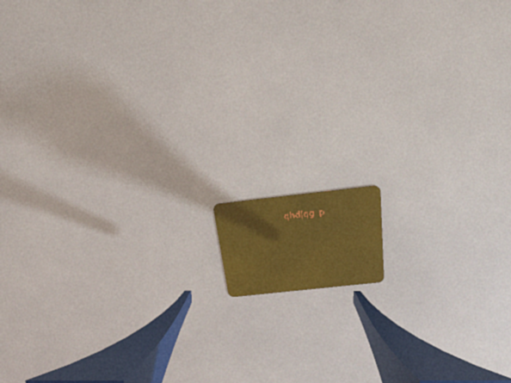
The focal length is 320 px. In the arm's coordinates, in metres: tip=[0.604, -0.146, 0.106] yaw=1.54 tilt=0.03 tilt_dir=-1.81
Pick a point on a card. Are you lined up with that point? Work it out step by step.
Card: pixel (301, 241)
Spot straight below the gripper: (274, 268)
Offset right in the image: about 0.015 m
Offset up in the image: about 0.016 m
Image right, in the arm's axes = (cos(yaw), sin(yaw)) = (cos(1.54), sin(1.54)) = (0.031, 1.000)
Image up, in the arm's axes = (-sin(yaw), cos(yaw)) = (-1.000, 0.031)
Move = offset right * image right + offset up * image up = 0.015 * (0.031, 1.000) + 0.016 * (-1.000, 0.031) = (-0.016, 0.015) m
Goal = tip + move = (0.604, -0.146) + (-0.016, 0.015) = (0.588, -0.131) m
Length of the move = sqrt((-0.016)^2 + 0.015^2) = 0.022 m
Lined up (within 0.02 m)? 0.022 >= 0.02, so no
